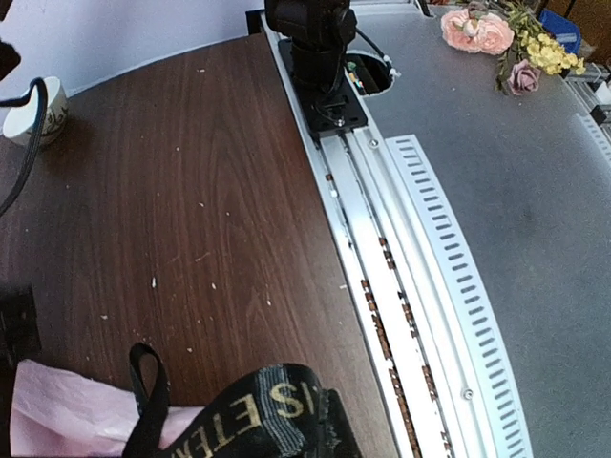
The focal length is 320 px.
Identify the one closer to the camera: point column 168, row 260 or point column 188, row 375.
point column 188, row 375
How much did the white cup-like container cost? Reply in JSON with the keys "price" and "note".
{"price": null, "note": "The photo can't show what the container cost."}
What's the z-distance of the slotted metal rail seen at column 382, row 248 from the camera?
~30.1 centimetres
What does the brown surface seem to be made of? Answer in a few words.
Wood or wood-look laminate
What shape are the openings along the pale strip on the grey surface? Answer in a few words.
Short, narrow slots
